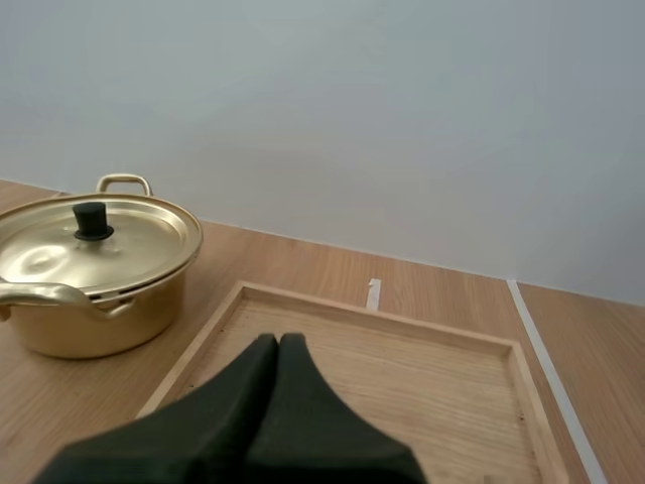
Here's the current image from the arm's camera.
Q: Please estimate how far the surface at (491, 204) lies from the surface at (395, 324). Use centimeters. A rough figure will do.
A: 20 centimeters.
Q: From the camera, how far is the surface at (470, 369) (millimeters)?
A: 325 millimeters.
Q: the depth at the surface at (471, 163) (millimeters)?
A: 426 millimeters.
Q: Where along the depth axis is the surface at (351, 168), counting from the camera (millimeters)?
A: 454 millimeters.
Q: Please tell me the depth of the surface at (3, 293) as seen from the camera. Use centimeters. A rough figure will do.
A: 22 centimeters.
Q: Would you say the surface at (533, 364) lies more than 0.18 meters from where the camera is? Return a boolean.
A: True
